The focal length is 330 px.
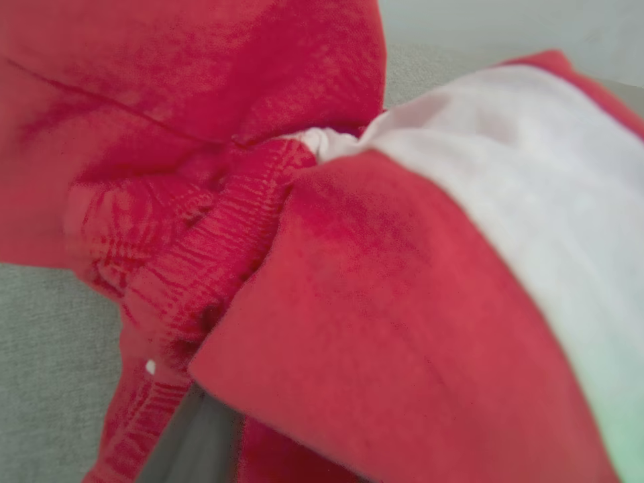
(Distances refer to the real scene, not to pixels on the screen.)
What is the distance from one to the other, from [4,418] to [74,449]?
0.119 feet

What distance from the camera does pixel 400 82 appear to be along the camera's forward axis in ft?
0.682

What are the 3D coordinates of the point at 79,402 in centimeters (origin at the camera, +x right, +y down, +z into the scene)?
(-9.2, 6.1, 11.2)

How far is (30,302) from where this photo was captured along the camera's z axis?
0.128 metres

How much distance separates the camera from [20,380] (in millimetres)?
117

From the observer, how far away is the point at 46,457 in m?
0.105

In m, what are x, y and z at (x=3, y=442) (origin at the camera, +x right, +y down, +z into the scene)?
(-0.125, 0.078, 0.109)

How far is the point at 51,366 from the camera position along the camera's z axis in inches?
4.63

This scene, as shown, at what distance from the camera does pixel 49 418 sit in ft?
0.362

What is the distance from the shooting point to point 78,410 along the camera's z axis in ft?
0.363

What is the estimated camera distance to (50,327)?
0.405 ft

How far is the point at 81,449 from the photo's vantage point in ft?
0.347

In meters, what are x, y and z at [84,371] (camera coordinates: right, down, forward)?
(-0.092, 0.050, 0.116)
